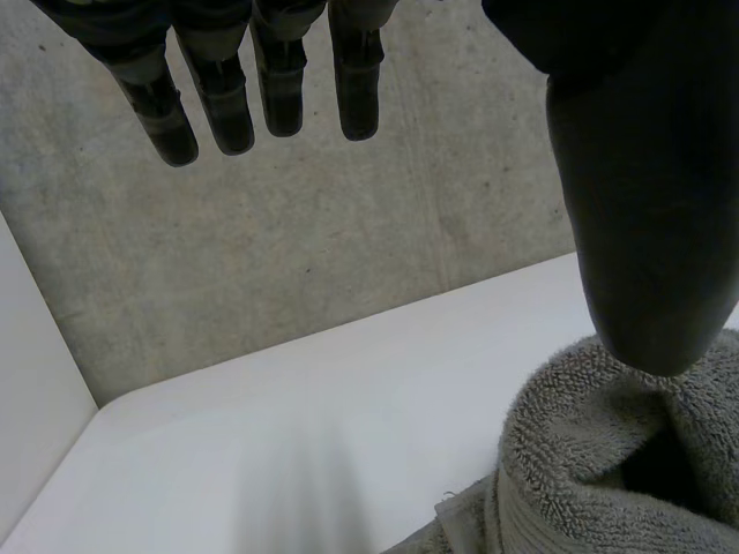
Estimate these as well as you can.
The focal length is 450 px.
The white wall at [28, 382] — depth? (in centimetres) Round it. 53 centimetres
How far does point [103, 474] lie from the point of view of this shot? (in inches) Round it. 18 inches
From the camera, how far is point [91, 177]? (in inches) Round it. 24 inches
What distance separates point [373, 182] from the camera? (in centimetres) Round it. 68 centimetres
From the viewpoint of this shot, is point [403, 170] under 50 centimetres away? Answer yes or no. no
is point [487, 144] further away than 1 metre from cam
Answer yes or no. no
